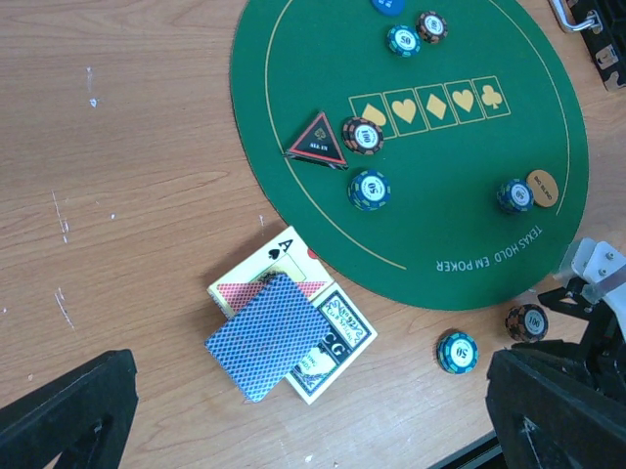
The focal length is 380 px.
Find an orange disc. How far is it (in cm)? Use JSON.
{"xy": [542, 187], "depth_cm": 47.9}
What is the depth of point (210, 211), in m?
0.353
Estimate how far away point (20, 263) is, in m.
0.298
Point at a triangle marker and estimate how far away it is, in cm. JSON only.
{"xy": [316, 140], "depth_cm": 38.8}
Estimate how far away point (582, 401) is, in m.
0.065
